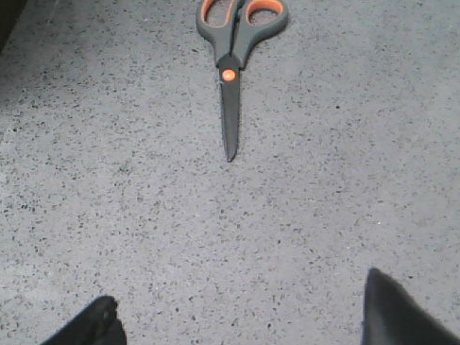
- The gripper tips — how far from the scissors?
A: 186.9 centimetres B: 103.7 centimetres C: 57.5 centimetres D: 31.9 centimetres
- D
